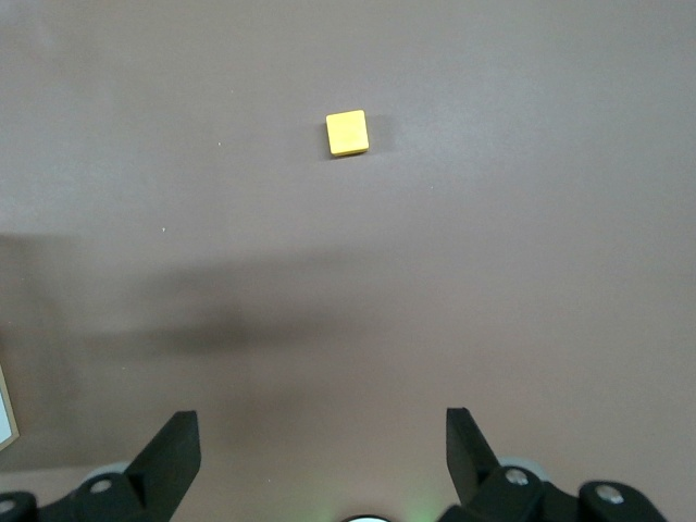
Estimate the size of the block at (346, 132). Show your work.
True size ~ 5.6 cm
Opposite edges: (343, 112), (351, 155)
Size in pixels = sqrt((351 - 343)**2 + (155 - 112)**2) = 44 px
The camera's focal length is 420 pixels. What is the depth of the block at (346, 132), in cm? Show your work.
Depth = focal length * true size / size in pixels = 420 * 5.6 / 44 = 53.5 cm
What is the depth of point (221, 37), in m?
0.579
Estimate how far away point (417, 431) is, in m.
0.671
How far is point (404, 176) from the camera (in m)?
0.601
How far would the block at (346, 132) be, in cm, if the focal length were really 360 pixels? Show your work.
Depth = focal length * true size / size in pixels = 360 * 5.6 / 44 = 45.8 cm
